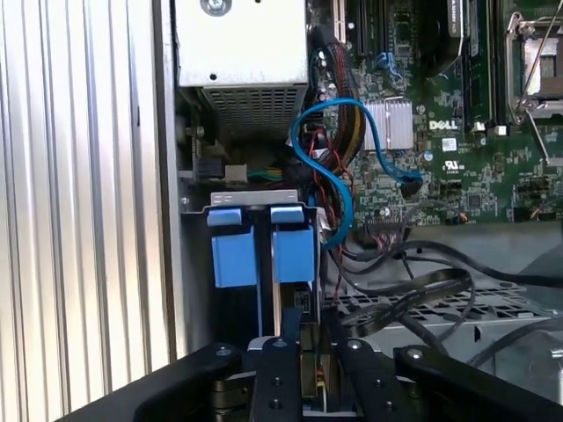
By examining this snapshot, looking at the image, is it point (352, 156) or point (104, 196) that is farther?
point (104, 196)

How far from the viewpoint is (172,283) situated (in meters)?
0.164

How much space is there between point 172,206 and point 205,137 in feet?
0.181

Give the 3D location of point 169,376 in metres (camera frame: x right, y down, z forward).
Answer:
(-0.027, 0.040, 0.085)

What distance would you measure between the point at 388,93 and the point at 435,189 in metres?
0.098

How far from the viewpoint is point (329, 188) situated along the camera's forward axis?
0.244 meters

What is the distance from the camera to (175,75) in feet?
0.544

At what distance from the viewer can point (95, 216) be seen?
32.0 cm

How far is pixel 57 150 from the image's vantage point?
0.317 metres

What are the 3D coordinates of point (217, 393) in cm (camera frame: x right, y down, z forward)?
(-1.7, 4.7, 9.1)

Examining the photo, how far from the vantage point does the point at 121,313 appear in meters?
0.323

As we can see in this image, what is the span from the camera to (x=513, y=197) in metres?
0.326

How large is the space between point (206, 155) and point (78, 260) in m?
0.199

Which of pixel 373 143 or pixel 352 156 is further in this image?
pixel 373 143

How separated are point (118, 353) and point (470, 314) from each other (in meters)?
0.306

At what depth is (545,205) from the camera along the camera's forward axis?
32.3cm

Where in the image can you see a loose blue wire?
[333, 179]
